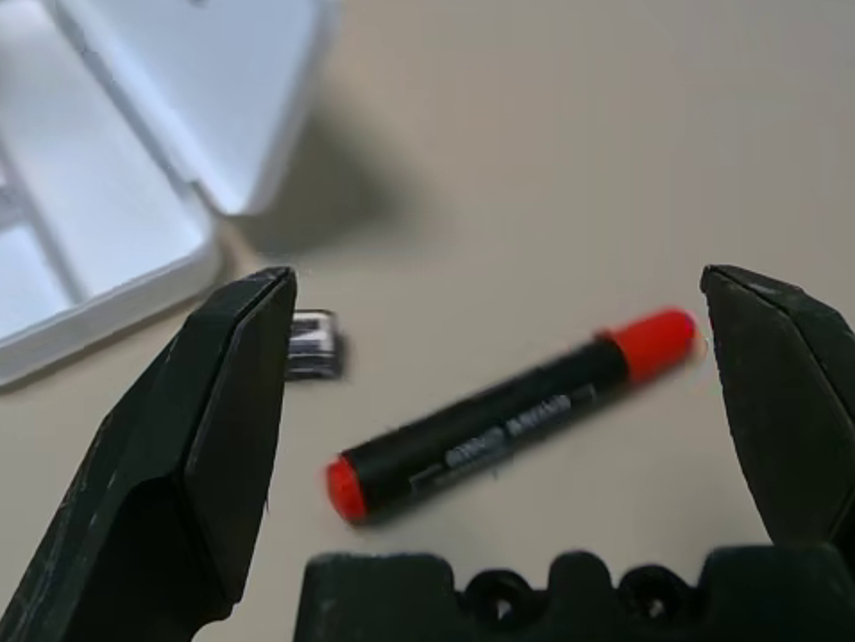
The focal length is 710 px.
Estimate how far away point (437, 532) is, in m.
0.180
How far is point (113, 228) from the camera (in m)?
0.227
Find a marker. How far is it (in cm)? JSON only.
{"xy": [410, 462], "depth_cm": 17.4}
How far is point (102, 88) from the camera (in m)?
0.270
